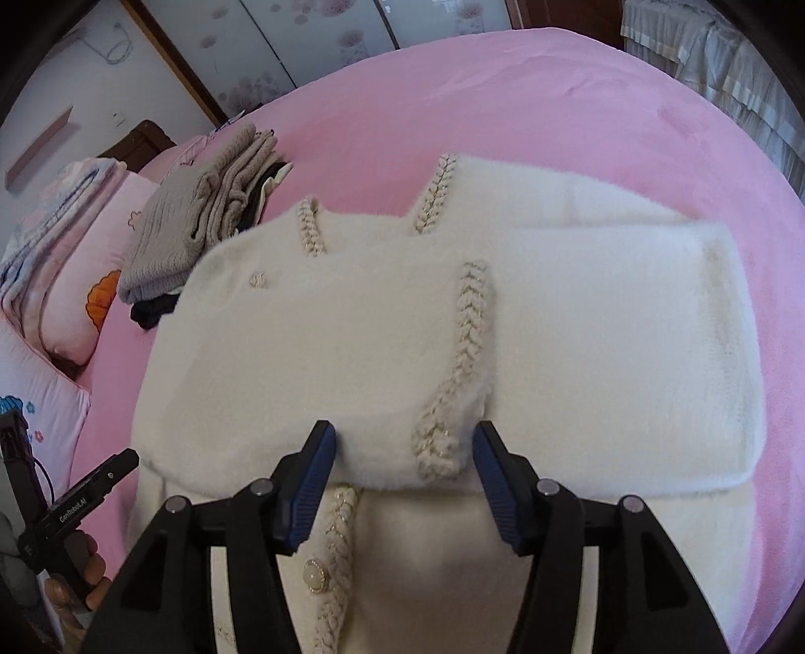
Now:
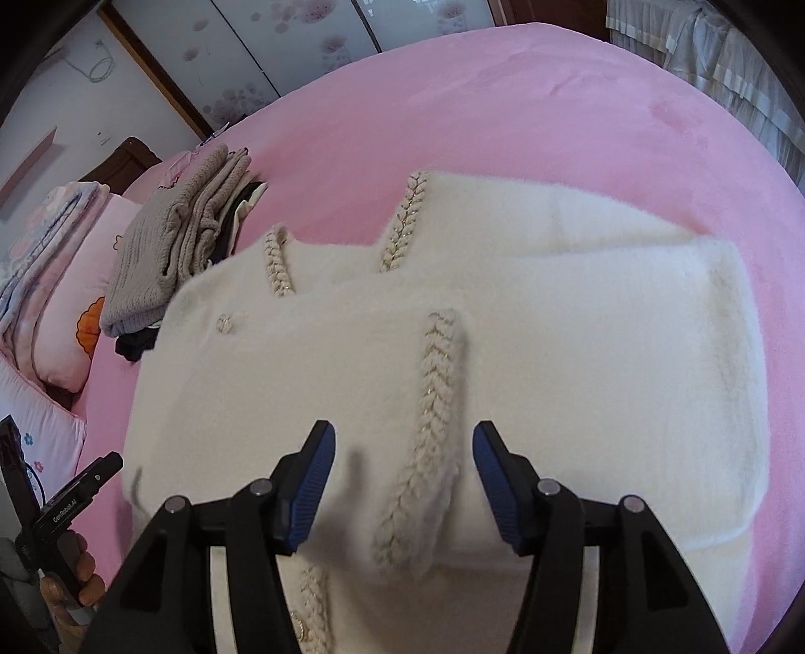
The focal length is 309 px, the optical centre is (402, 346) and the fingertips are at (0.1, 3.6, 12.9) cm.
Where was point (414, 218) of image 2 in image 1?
[444, 192]
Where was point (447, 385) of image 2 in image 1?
[481, 318]
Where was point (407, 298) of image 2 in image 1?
[440, 254]
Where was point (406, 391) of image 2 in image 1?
[443, 325]
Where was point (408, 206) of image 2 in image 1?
[439, 182]
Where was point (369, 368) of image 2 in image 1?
[407, 308]
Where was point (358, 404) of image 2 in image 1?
[395, 338]
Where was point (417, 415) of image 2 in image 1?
[454, 343]
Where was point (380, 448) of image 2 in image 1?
[418, 375]
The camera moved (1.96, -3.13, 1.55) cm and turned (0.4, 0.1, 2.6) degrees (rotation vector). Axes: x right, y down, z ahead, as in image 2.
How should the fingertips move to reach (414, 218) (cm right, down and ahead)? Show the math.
Match in image 1: (444, 192)
Lens distortion: too large to triangulate
Estimated depth: about 21.2 cm
Right of the camera: about 0.9 cm
Down from the camera: about -9.4 cm
From the fingertips = (right, down, depth) - fingertips = (0.9, -9.4, 21.2) - (0.1, 3.6, 12.9) = (0.8, -13.0, 8.3) cm
Would closing now pinch that exact spot? no
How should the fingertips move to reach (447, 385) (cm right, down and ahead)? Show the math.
Match in image 1: (481, 318)
Lens distortion: small
Without the rotation = (481, 318) rotated by (-0.4, -0.1, -2.6) degrees = (479, 317)
Parallax in y = 317 - 385 = -68 px
Pixels from centre = 317 - 346 = -29 px
Depth = (focal length * move down - pixels from centre * move ahead) / parallax = (309 * (-3.13) - (-29) * 1.55) / (-68) = (-967.17 - (-44.95)) / (-68) = -922.22 / (-68) = 13.6 cm
Right of the camera = (x - centre x) * depth / focal length = (447 - 402) * 13.6 / 309 = 2.0 cm
Down from the camera = (y - centre y) * depth / focal length = (385 - 346) * 13.6 / 309 = 1.7 cm
From the fingertips = (right, down, depth) - fingertips = (2.0, 1.7, 13.6) - (0.1, 3.6, 12.9) = (1.9, -1.9, 0.7) cm
Would closing now pinch that exact spot? maybe
